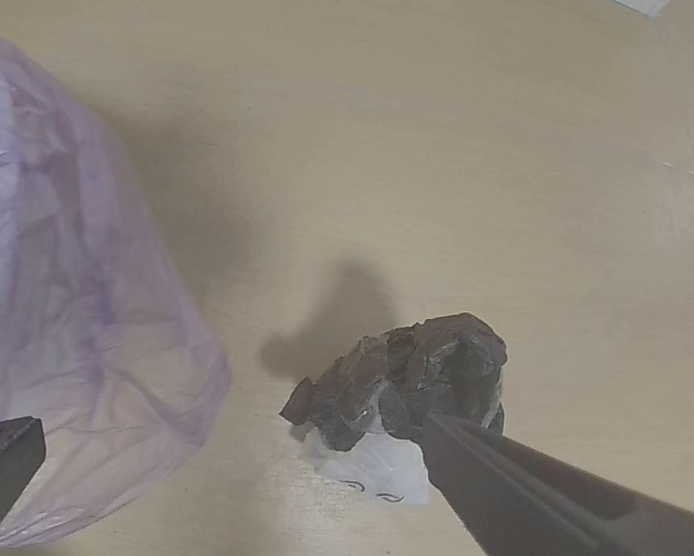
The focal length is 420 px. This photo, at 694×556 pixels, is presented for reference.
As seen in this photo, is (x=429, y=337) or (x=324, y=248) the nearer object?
(x=429, y=337)

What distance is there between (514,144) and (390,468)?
1.073 ft

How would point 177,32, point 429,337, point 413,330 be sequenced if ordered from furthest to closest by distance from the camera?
point 177,32 → point 413,330 → point 429,337

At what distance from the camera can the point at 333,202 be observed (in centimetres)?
36.8

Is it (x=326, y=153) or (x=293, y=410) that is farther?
(x=326, y=153)

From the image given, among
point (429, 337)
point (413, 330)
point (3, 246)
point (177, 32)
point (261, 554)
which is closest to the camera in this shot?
point (3, 246)

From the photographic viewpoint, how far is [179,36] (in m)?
0.362

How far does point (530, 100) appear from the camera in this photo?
43.4 centimetres

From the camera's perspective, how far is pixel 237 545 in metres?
0.309

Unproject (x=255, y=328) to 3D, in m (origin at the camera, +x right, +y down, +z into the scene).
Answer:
(-0.074, 0.042, 0.338)

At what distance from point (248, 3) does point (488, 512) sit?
1.552ft

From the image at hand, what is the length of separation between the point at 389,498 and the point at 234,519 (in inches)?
4.91

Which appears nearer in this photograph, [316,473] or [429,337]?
[429,337]

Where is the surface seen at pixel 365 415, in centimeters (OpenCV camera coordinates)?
(1.3, 7.8, 24.2)

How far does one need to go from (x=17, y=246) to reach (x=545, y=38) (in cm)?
57.5

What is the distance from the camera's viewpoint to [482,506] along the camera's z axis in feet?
0.271

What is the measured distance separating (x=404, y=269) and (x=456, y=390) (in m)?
0.172

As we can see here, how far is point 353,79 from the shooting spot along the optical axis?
392 millimetres

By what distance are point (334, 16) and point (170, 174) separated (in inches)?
9.84

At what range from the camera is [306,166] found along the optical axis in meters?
0.367

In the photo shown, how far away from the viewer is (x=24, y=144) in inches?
3.74

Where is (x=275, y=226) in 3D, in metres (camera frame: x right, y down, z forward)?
(-0.060, -0.044, 0.353)

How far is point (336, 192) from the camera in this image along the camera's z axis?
369 mm
